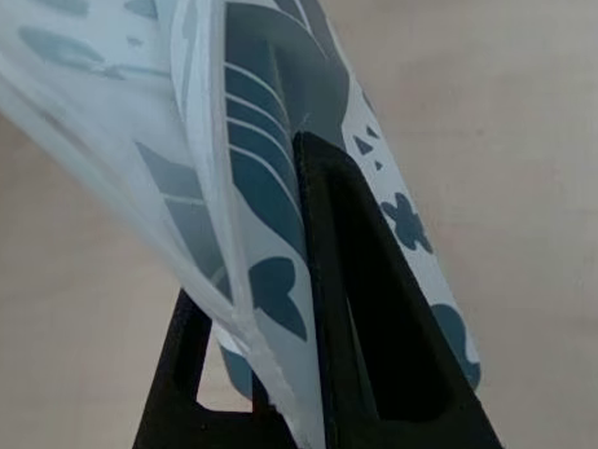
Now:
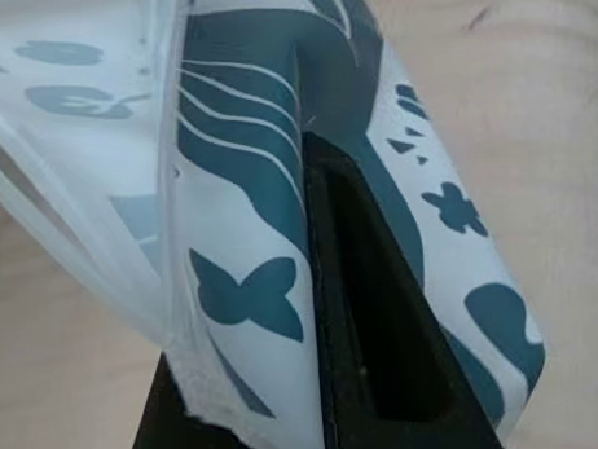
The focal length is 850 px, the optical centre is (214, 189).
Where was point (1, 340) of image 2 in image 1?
[31, 225]
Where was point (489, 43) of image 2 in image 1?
out of view
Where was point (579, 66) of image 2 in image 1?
out of view
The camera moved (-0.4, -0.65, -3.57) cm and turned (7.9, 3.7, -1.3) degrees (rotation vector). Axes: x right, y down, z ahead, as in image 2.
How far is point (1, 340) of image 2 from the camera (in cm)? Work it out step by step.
Match in image 1: (31, 225)
Lens distortion: small
Corrected for the turn = (31, 225) rotated by (-7.9, -3.7, 1.3) degrees = (-33, 341)
Parallax in x = -33 − 1 = -34 px
Pixels from centre = -33 − 214 = -247 px
Depth = (focal length × move right − pixels from centre × move ahead) ÷ parallax = (850 × (-0.4) − (-247) × (-3.57)) ÷ (-34) = (-340 − 881.79) ÷ (-34) = -1221.79 ÷ (-34) = 35.9 cm
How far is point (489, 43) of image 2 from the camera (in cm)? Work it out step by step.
Match in image 1: out of view, so can't triangulate
Estimated depth ≈ 29.8 cm
